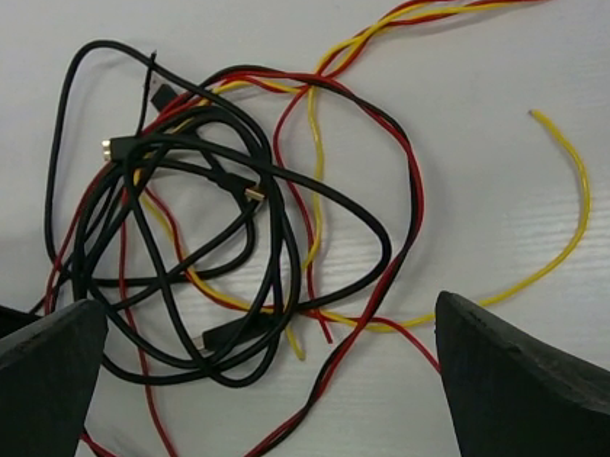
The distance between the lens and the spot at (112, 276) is thirty-seven centimetres.
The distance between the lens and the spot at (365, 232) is thirty-two centimetres.
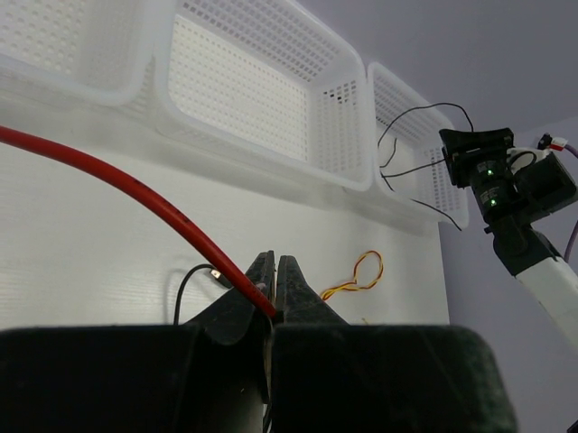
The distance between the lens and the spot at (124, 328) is three centimetres.
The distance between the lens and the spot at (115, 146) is forty centimetres.
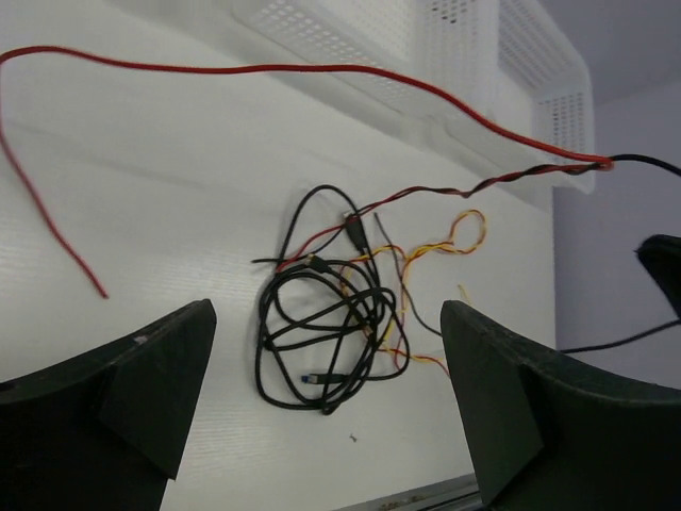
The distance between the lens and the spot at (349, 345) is forty-seven centimetres.
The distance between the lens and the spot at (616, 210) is eighty-three centimetres.
